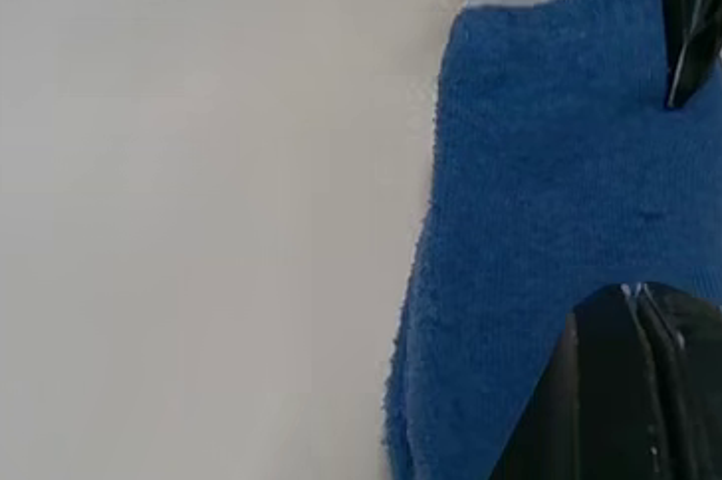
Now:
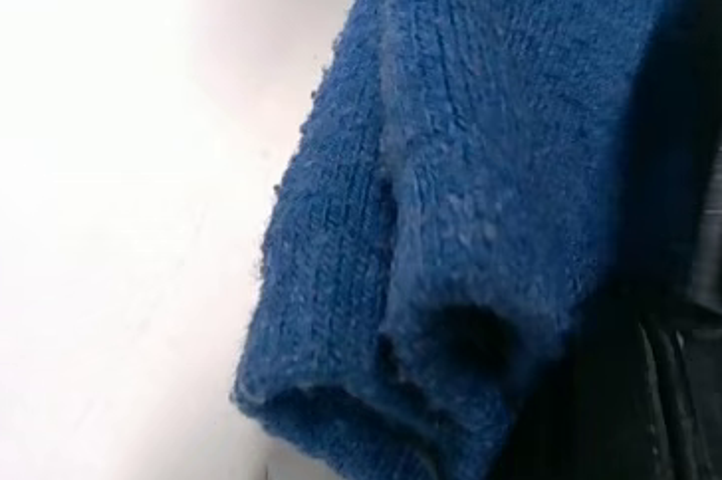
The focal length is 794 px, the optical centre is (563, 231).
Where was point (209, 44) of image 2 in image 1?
[286, 316]
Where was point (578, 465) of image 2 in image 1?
on the gripper
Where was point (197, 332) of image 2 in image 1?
out of view
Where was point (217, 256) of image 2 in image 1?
out of view
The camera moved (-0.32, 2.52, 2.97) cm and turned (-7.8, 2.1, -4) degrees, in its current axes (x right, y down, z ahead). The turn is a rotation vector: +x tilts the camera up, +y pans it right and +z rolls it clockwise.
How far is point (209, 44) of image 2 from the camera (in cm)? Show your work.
Same point in image 1: (286, 316)
Lens distortion: small
Without the rotation = (286, 316) rotated by (7.8, -2.1, 4) degrees = (252, 187)
Shift in y = 187 − 44 = 143 px
Pixels from centre = 187 − 231 = -44 px
Depth = (focal length × move down − pixels from centre × move ahead) / shift = (794 × 2.52 − (-44) × 2.97) / 143 = (2000.88 − (-130.68)) / 143 = 2131.56 / 143 = 14.9 cm
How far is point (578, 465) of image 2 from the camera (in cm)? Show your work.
Same point in image 1: it moves with the camera, so can't triangulate
Estimated depth ≈ 6.1 cm
